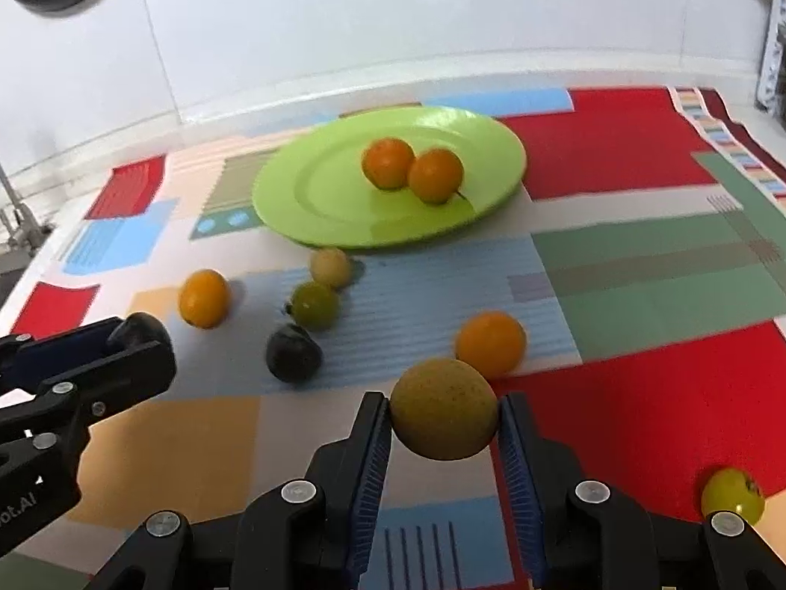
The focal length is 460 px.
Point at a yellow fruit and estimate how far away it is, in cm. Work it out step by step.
Position in the image: (493, 342)
Opposite edges: (464, 324), (520, 361)
Apparent size = √((520 - 464)² + (361 - 324)²) = 67 px
Actual size ≈ 3.2 cm
Depth = focal length · actual size / apparent size = 460 · 3.2 / 67 = 22.0 cm
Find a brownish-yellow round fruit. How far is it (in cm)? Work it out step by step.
Position in the image: (443, 406)
Opposite edges: (438, 358), (449, 460)
Apparent size = √((449 - 438)² + (460 - 358)²) = 103 px
Actual size ≈ 2.7 cm
Depth = focal length · actual size / apparent size = 460 · 2.7 / 103 = 12.1 cm
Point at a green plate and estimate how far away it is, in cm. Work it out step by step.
Position in the image: (314, 194)
Opposite edges: (252, 201), (524, 152)
Apparent size = √((524 - 252)² + (201 - 152)²) = 276 px
Actual size ≈ 21.7 cm
Depth = focal length · actual size / apparent size = 460 · 21.7 / 276 = 36.2 cm
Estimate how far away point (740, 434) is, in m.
0.18
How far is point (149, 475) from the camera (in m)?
0.19
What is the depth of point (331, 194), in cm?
35.5
